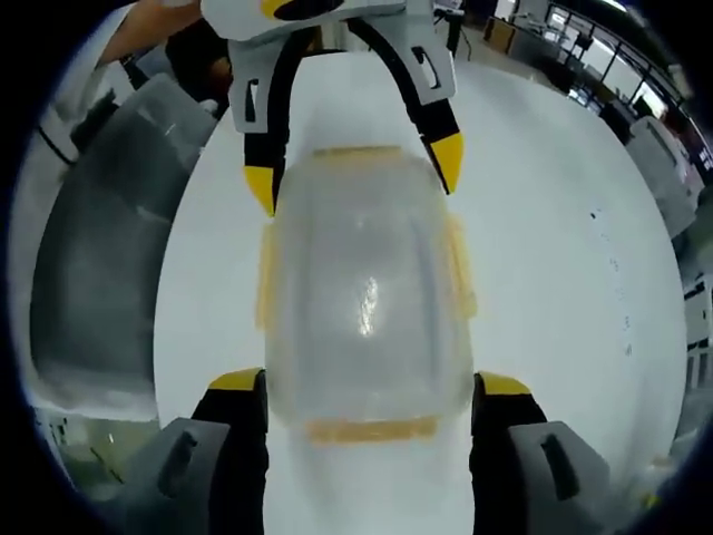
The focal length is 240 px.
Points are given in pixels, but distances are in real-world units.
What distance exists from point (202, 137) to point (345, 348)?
403 mm

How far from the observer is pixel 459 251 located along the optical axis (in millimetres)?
204

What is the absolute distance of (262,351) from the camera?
177 millimetres

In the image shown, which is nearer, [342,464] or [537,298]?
[342,464]

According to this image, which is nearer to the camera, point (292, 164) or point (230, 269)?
point (230, 269)

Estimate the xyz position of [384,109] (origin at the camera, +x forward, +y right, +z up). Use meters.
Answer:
(0.278, 0.027, 0.229)

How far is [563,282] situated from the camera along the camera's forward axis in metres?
0.19

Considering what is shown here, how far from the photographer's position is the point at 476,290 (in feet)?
0.63

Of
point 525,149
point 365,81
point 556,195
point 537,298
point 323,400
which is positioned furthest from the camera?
point 365,81

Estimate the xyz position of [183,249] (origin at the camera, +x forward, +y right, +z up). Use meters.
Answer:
(0.210, -0.209, 0.025)

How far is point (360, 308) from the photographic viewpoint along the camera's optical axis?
0.16 metres

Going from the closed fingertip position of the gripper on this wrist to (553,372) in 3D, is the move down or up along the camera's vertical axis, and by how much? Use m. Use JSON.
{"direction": "down", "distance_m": 0.045}

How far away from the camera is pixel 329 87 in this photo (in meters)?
0.31

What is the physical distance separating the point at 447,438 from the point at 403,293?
0.13m

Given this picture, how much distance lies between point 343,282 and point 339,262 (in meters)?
0.01

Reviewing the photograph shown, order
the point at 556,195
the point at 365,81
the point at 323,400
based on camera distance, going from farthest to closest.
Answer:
the point at 365,81
the point at 556,195
the point at 323,400

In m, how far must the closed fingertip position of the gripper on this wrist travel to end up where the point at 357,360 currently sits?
0.03

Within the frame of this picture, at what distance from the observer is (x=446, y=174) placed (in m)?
0.13

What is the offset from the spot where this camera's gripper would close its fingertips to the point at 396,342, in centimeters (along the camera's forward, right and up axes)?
(2.1, 0.8, 0.9)

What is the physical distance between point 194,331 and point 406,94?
10.12 inches

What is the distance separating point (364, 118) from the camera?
0.27 m

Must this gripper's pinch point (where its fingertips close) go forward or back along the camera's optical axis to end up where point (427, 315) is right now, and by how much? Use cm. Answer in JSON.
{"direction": "forward", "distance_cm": 2.8}

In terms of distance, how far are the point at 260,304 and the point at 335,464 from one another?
6.12 inches

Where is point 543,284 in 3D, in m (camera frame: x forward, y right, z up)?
(0.192, 0.181, -0.014)

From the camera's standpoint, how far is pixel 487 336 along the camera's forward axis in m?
0.18

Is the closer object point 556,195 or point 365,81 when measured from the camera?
point 556,195

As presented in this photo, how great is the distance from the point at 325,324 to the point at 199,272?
0.16 meters
